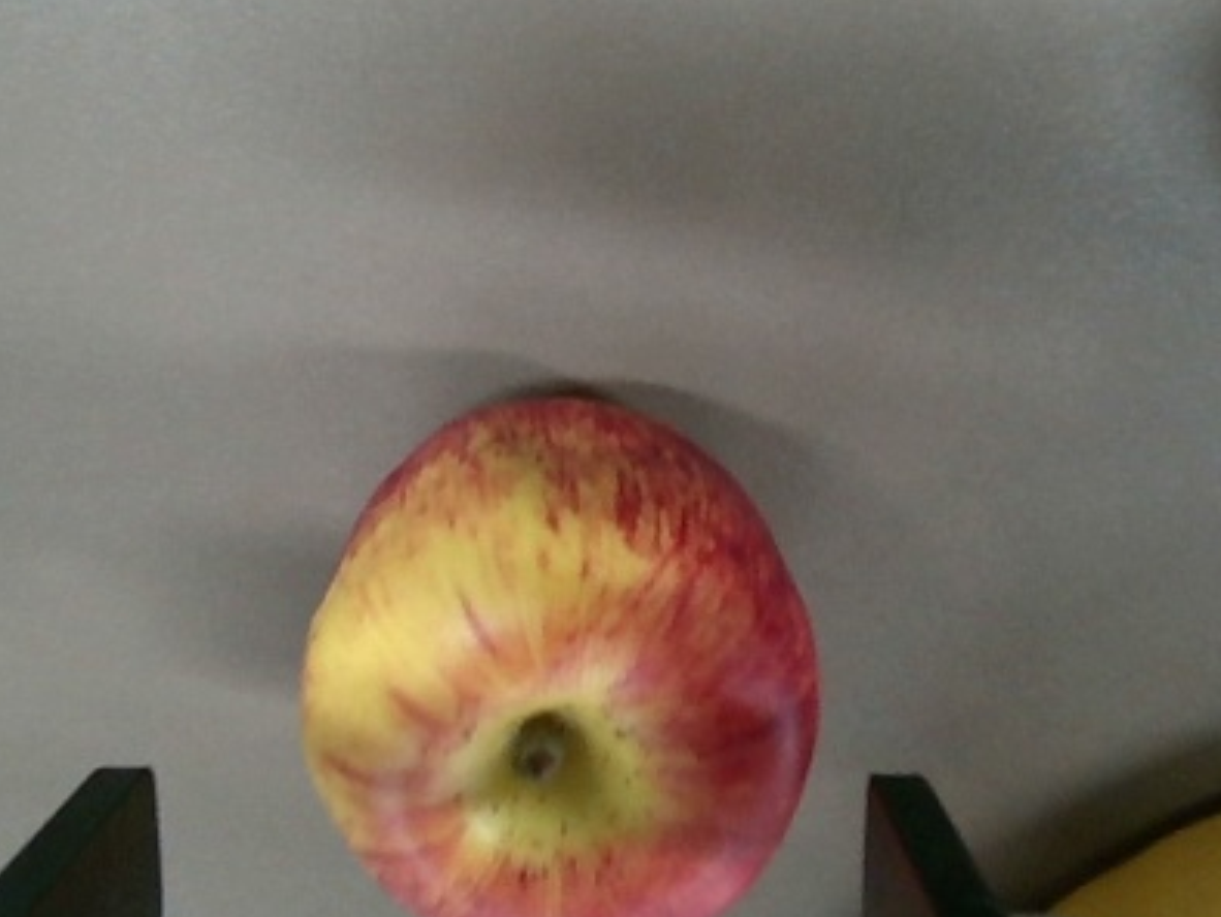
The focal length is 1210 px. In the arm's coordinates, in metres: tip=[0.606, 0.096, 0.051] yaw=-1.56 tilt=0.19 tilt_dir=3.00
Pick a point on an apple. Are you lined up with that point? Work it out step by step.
Apple: pixel (562, 717)
Going straight down, the gripper lands at: (511, 838)
Offset right in the image ≈ 0.007 m
Offset up in the image ≈ 0.018 m
Image right, in the arm's axes = (cos(yaw), sin(yaw)) = (cos(-1.56), sin(-1.56)) = (0.011, -1.000)
Image up, in the arm's axes = (-sin(yaw), cos(yaw)) = (1.000, 0.011)
Move = offset right × image right + offset up × image up = 0.007 × (0.011, -1.000) + 0.018 × (1.000, 0.011) = (0.018, -0.007) m
New position = tip + move = (0.606, 0.096) + (0.018, -0.007) = (0.624, 0.089) m
Length of the move = √(0.018² + (-0.007)²) = 0.019 m
Lined up (within 0.02 m)? 0.019 < 0.02, so yes
